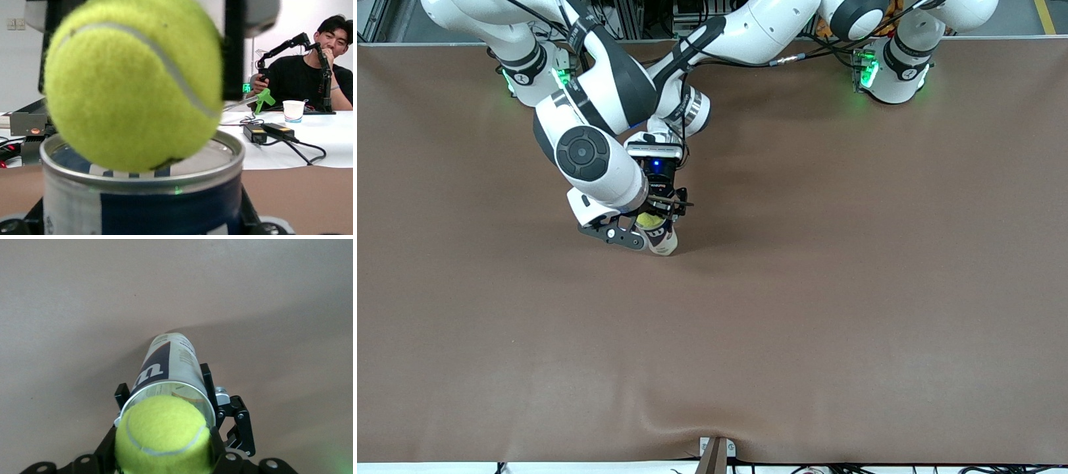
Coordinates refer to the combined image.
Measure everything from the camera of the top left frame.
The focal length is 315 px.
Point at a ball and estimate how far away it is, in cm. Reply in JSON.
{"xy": [134, 76], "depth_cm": 7.9}
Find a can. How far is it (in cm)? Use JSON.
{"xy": [143, 222], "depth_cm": 8.7}
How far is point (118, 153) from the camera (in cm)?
8.6
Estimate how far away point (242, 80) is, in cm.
10.4
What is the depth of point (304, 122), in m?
1.133
